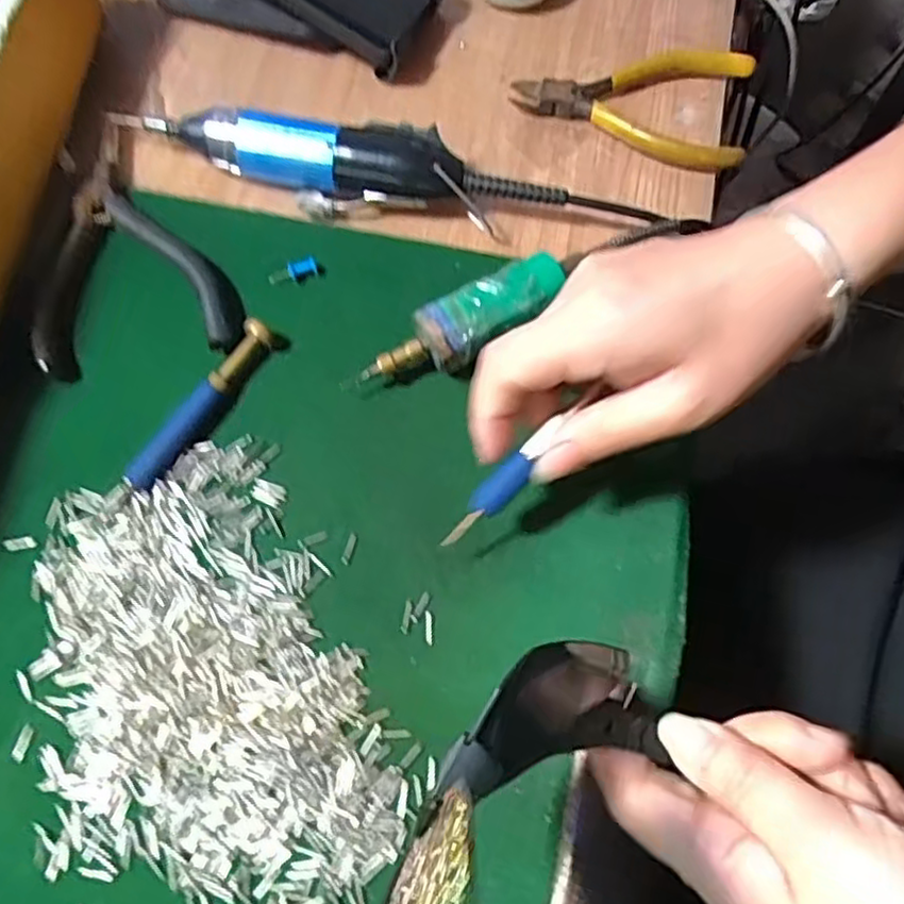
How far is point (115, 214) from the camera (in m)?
0.34
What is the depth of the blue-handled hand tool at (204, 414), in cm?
31.2
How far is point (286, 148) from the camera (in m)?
0.34
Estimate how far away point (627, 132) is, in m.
0.38
